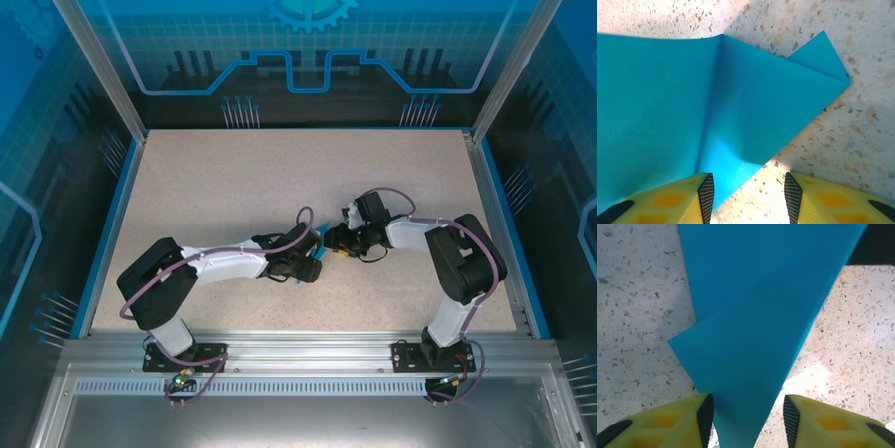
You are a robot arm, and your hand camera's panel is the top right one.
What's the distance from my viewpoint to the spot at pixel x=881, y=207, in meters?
I'd say 0.057m.
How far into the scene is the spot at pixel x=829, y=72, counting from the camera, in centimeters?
Its depth is about 6.8cm.
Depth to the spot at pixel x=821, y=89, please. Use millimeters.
Depth: 70mm.
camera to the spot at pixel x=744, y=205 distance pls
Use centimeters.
Close to 12.8cm.
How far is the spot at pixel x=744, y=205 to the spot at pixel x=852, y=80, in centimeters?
They're about 10.7cm apart.
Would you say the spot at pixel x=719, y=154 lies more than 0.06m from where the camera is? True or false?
True
